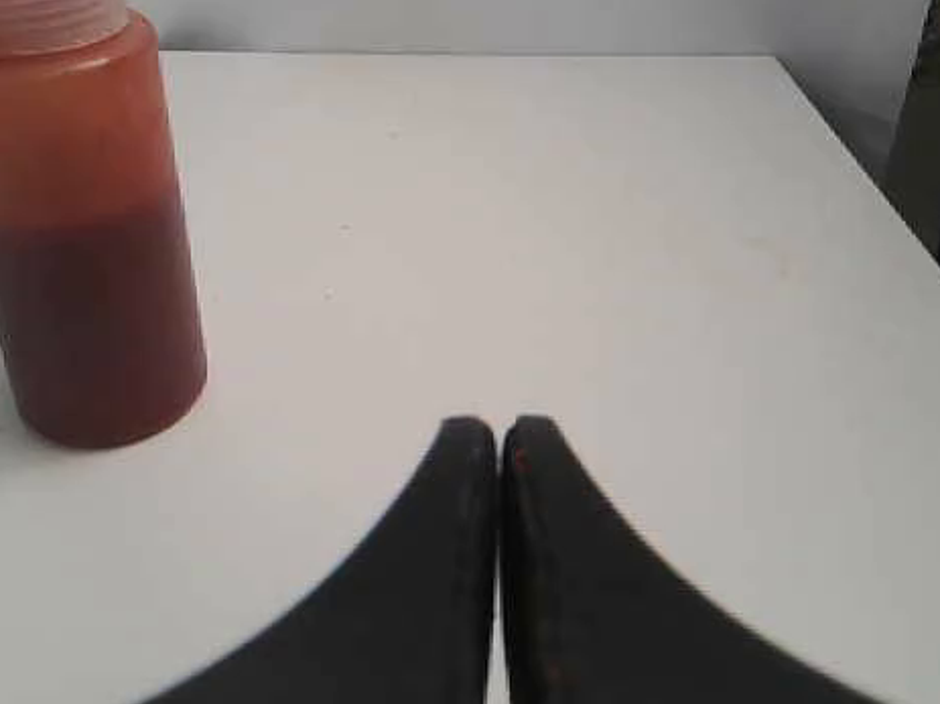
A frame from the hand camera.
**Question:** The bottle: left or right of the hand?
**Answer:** left

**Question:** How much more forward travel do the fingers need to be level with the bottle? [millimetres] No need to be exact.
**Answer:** about 189mm

